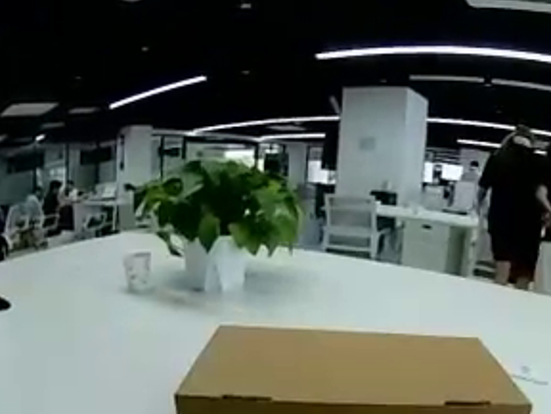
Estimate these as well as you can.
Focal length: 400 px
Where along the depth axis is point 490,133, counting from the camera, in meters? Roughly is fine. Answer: approximately 5.78 meters
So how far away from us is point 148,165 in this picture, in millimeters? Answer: approximately 6726 millimeters
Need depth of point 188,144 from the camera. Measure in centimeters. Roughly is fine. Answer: approximately 677 centimeters
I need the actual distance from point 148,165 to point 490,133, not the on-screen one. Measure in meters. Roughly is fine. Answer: approximately 5.57 meters
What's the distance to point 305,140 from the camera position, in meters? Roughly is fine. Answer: approximately 6.32 meters
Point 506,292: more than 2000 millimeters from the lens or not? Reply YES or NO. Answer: NO
